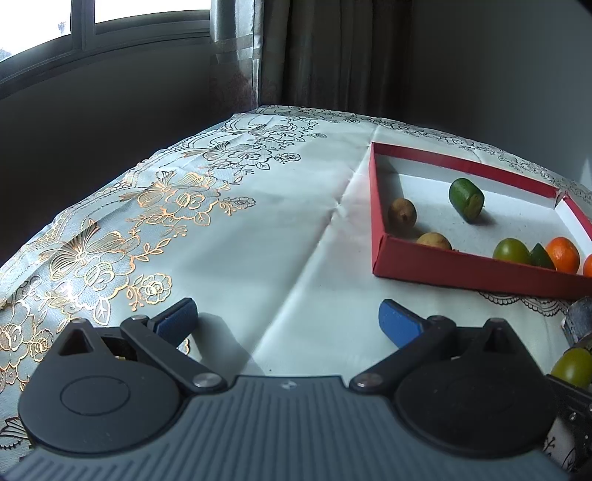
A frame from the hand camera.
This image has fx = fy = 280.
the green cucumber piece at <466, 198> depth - 22.1 centimeters
